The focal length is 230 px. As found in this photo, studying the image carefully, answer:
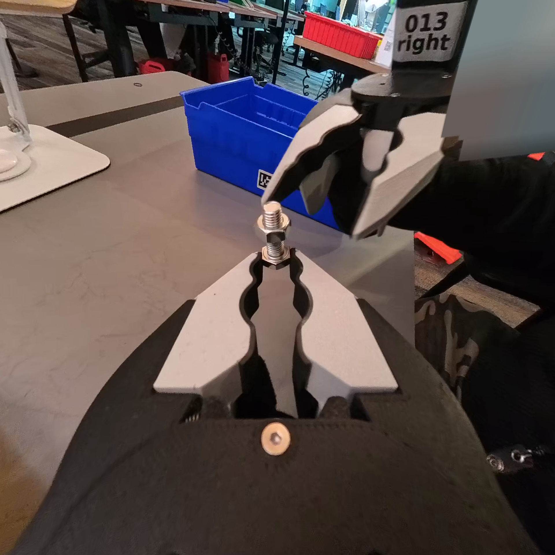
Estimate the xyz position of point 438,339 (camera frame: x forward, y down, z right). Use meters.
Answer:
(0.290, 0.077, 0.201)

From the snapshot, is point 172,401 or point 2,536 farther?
point 2,536

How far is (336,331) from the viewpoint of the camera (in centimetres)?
8.0

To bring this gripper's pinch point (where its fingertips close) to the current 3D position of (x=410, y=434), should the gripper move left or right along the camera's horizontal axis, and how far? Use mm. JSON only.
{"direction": "right", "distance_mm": 30}

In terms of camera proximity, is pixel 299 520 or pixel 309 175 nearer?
pixel 299 520

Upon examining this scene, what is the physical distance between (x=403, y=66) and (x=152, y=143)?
0.405 metres

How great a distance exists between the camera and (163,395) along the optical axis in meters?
0.062

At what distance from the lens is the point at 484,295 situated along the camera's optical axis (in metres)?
1.491

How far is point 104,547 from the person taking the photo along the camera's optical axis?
0.037 metres

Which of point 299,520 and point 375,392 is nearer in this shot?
point 299,520

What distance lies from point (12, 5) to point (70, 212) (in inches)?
7.49

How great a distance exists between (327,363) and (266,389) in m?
0.150

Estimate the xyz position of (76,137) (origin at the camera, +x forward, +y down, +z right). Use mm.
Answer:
(374, -226, -323)

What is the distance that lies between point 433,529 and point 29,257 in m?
0.334

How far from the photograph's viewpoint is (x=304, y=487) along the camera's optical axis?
4.3 cm

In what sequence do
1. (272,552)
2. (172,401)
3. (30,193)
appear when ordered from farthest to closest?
(30,193), (172,401), (272,552)

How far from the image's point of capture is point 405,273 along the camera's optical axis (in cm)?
33.6

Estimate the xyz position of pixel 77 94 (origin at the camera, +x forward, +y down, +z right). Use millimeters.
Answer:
(469, -369, -402)

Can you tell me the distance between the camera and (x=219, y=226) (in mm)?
315

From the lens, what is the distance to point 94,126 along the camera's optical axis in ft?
1.334

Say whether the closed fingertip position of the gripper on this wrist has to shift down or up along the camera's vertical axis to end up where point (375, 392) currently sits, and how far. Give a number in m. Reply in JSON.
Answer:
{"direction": "down", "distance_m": 0.046}

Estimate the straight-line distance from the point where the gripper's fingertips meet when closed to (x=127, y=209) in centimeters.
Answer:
25.1

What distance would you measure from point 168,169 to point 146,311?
259mm

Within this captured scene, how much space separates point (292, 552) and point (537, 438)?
247 mm

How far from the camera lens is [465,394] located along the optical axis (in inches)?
9.33

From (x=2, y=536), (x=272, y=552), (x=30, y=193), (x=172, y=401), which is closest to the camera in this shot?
(x=272, y=552)

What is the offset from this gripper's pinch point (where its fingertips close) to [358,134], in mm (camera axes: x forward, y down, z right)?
(2, -79, 53)
